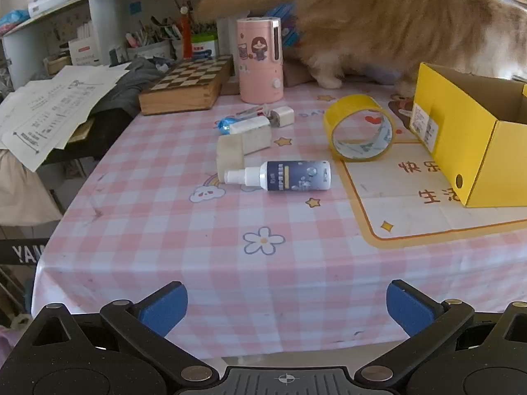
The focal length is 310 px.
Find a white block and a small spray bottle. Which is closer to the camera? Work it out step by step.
White block: pixel (253, 130), depth ≈ 41.9 cm
Small spray bottle: pixel (274, 175), depth ≈ 34.4 cm
Depths: 34.4 < 41.9
Closer: small spray bottle
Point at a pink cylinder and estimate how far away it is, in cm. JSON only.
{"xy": [258, 35], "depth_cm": 47.0}
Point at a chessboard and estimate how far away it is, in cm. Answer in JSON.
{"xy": [191, 87], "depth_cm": 52.3}
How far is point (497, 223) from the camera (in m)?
0.317
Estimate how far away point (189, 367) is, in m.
0.062
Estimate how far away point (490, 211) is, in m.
0.333
